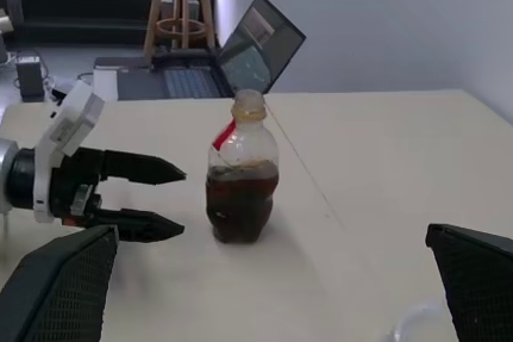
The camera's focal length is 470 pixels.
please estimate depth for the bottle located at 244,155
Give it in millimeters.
411 mm.
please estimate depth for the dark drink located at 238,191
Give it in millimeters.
422 mm.
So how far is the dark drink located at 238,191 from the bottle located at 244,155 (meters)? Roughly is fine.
0.03 m.
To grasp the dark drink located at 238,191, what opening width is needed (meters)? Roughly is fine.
0.06 m.
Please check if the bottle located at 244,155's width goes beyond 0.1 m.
No.
